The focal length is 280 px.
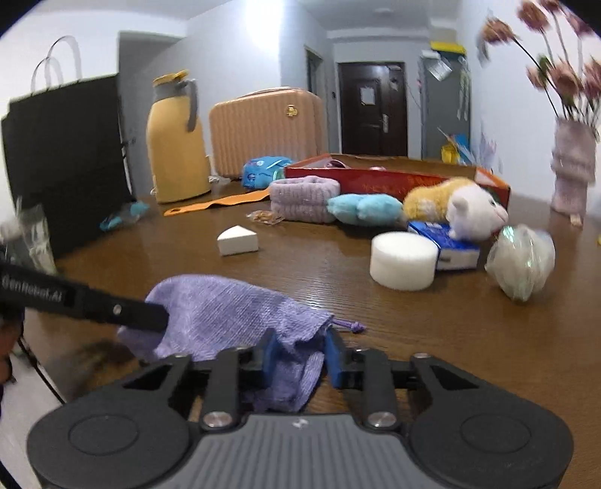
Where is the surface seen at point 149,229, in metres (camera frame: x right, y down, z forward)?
(-0.259, -0.072, 0.423)

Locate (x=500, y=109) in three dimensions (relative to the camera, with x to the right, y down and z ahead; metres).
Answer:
(1.380, -1.122, 1.321)

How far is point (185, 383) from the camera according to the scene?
0.255 feet

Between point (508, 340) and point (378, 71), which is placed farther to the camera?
point (378, 71)

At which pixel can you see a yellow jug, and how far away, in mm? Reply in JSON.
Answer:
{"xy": [176, 143], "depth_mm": 527}

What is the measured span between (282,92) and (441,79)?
8.955ft

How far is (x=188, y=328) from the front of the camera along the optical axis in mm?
154

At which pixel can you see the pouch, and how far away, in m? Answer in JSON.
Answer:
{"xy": [225, 315], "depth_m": 0.165}

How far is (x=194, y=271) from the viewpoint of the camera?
27.7 centimetres

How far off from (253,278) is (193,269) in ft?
0.24

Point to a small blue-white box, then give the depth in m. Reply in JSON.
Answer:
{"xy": [447, 245], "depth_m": 0.236}

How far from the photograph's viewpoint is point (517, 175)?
1.19 m

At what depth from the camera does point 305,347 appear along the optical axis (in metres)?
0.14

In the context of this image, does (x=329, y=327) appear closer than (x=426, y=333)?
Yes

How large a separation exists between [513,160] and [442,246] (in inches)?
65.42

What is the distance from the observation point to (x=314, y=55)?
10.179ft

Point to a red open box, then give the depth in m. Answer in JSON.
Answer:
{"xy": [393, 178], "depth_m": 0.345}

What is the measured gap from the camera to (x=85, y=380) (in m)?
0.14

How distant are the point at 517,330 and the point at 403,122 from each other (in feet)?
15.85

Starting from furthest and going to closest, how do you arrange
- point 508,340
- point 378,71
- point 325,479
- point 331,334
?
point 378,71 → point 508,340 → point 331,334 → point 325,479

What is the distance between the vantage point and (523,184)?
3.650 feet
